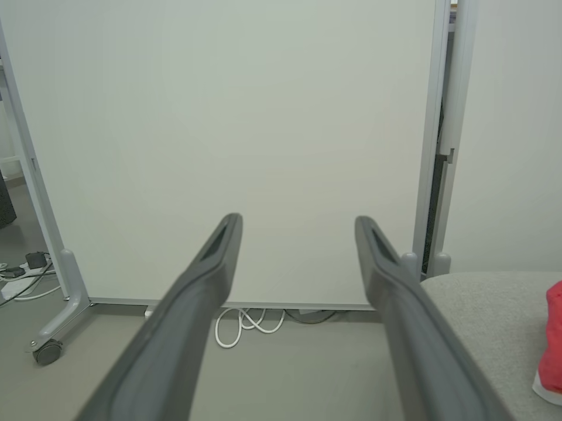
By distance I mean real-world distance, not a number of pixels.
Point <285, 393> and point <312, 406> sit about 69 mm from each other.
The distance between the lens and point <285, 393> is 643 mm.
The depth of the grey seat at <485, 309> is 343 mm.
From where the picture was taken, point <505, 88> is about 544 mm away.
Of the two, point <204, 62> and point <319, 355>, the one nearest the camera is point <204, 62>.
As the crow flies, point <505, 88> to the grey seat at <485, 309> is 473 mm.
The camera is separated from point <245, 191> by 714 mm.
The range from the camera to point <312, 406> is 609 mm.
